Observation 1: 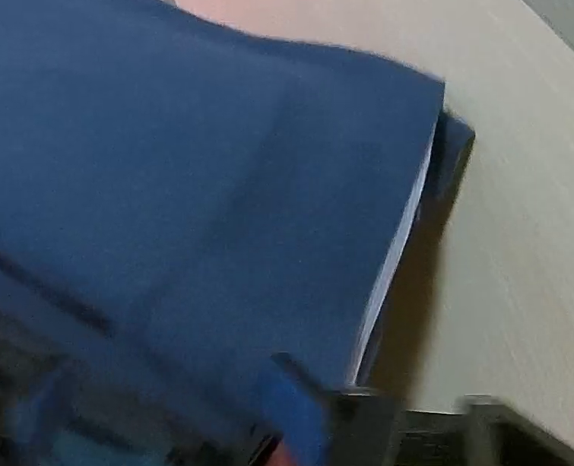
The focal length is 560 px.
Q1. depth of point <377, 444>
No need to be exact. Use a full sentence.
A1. The depth of point <377, 444> is 3 in.

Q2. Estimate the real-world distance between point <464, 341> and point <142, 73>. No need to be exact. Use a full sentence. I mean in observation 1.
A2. Point <142, 73> lies at a distance from point <464, 341> of about 9 in.

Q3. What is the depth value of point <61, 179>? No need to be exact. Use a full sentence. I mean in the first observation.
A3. The z-distance from the camera to point <61, 179> is 9 in.

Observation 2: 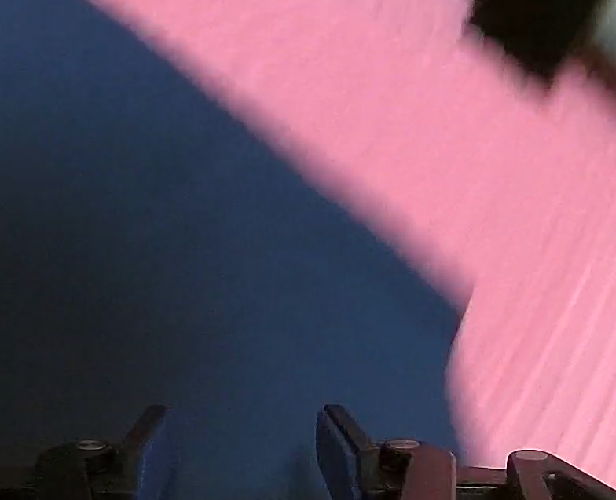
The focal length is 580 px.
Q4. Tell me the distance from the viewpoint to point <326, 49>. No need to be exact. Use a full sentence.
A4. The scene depth at point <326, 49> is 16 in.

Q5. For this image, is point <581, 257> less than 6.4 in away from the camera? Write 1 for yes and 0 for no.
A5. 0

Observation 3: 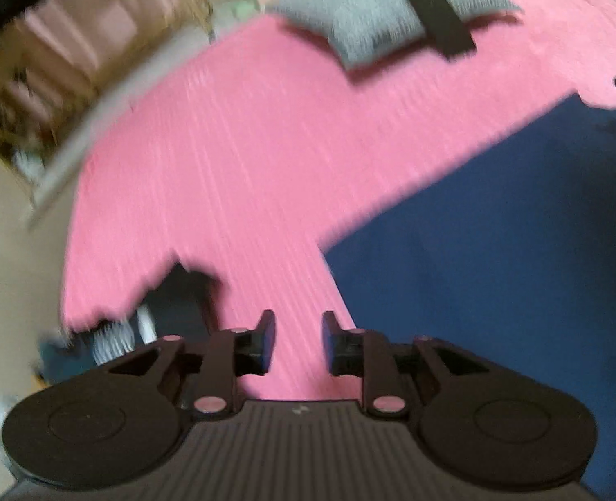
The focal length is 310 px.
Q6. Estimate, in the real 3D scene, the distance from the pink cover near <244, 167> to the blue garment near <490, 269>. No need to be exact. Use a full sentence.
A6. The distance of the pink cover near <244, 167> from the blue garment near <490, 269> is about 14 in.

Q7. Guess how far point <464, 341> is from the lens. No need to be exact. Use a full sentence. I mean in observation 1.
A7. Point <464, 341> sits 13 in from the camera.

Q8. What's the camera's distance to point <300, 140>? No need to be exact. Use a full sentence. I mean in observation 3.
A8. Point <300, 140> has a depth from the camera of 16 in.

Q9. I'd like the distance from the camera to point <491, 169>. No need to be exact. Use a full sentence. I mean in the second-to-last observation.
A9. The camera sees point <491, 169> at a depth of 16 in.

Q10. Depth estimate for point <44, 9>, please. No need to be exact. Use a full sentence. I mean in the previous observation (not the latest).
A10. Point <44, 9> is at a depth of 14 in.

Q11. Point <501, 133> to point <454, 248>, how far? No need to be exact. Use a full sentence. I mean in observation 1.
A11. The direct distance between point <501, 133> and point <454, 248> works out to 3 in.

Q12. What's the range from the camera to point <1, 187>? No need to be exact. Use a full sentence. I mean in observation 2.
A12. The depth of point <1, 187> is 11 in.

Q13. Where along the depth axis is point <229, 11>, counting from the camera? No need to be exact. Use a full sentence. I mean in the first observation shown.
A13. The distance from the camera to point <229, 11> comes out to 24 in.

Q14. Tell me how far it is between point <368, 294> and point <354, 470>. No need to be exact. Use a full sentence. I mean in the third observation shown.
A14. From point <368, 294> to point <354, 470> it is 10 in.

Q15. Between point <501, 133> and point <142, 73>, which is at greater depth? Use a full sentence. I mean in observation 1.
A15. Ranking point <501, 133> and point <142, 73> by depth, the farther comes out as point <501, 133>.

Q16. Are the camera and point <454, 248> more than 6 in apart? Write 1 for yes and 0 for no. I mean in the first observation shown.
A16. 1

